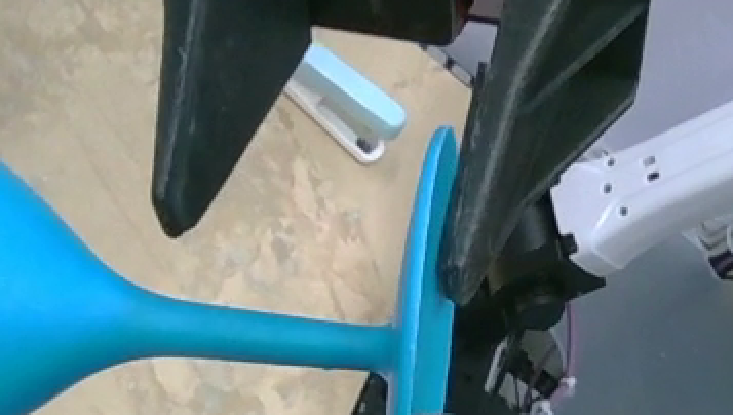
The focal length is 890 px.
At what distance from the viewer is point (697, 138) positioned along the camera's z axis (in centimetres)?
50.7

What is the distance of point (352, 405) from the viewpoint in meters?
0.59

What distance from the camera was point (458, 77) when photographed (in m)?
0.85

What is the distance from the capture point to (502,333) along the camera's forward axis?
62.3cm

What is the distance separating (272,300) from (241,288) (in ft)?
0.07

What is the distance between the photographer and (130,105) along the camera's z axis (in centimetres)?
62.4

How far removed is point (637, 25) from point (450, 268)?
0.265 ft

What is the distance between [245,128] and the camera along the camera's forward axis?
212mm

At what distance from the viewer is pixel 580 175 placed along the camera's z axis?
550 mm

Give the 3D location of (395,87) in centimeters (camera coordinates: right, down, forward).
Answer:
(2.7, -10.2, 77.3)

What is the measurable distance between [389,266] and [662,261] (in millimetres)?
311

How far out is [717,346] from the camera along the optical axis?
81.2cm

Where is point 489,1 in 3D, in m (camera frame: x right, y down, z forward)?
(0.032, -0.053, 0.230)

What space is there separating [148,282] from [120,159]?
0.09 meters

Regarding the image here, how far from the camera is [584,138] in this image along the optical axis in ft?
0.67

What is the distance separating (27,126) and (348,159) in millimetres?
231

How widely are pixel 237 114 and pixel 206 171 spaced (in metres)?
0.02

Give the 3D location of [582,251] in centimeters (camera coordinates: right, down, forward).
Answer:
(13.3, 2.7, 53.2)
